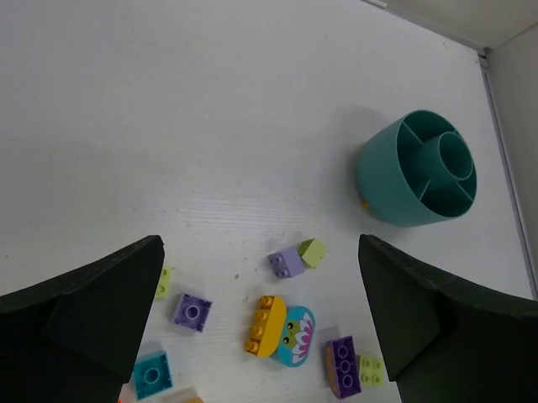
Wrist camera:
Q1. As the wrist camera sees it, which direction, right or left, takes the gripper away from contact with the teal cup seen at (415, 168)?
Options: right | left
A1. left

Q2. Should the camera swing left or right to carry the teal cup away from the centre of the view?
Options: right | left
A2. left

